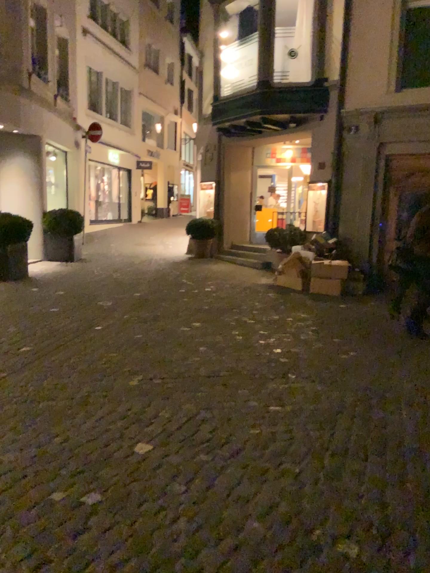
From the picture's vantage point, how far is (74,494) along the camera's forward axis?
2.24m

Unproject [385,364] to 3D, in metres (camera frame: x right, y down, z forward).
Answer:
(1.60, 0.79, 4.43)

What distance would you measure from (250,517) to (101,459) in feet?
2.95

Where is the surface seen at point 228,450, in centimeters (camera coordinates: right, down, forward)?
(8, 97, 270)

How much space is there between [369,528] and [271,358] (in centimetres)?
241

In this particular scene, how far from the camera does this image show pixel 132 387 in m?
3.60

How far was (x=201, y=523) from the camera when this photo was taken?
2.07 m

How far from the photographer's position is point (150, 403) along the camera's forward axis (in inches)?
131

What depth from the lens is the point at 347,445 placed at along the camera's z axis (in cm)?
283

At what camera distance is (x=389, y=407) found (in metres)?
3.43

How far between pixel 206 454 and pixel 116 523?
71 centimetres

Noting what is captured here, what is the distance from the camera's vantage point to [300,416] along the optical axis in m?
3.19

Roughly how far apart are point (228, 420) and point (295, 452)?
1.74 ft

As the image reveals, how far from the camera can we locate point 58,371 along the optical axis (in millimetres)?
3865

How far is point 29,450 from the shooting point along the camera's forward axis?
2639 millimetres

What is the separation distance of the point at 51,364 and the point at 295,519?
8.53 feet

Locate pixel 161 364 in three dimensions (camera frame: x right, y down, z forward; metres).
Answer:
(-0.46, 0.74, 4.13)
